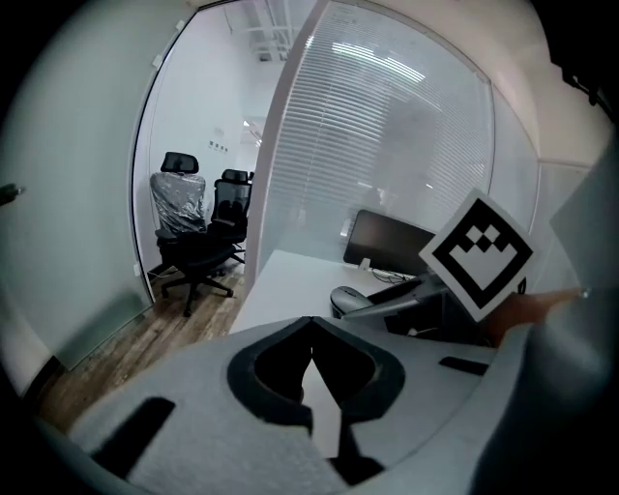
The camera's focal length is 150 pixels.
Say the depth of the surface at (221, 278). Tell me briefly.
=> Maybe 1.406 m.
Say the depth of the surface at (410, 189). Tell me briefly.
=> Maybe 0.553 m.
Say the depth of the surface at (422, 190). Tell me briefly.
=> Maybe 0.551 m.
